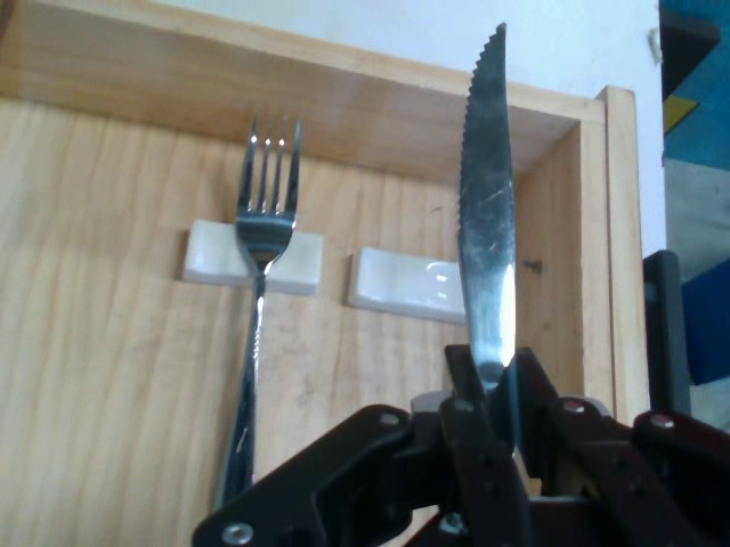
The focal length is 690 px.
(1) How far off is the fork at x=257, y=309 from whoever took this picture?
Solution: Its depth is about 0.369m.
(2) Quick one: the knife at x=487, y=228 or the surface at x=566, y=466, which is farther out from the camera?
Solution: the knife at x=487, y=228
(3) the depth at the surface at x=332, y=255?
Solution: The depth is 0.407m.
